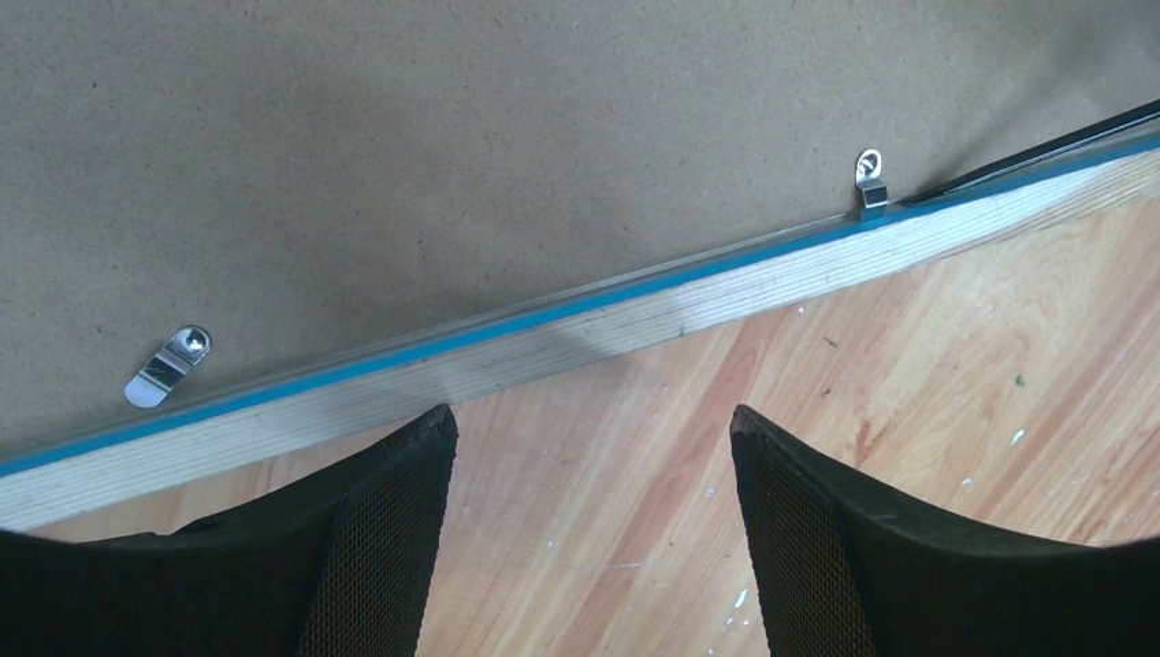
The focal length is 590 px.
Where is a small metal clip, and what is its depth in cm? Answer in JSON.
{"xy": [182, 352], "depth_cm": 14.3}
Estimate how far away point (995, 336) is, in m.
0.210
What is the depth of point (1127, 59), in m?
0.180
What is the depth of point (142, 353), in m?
0.143
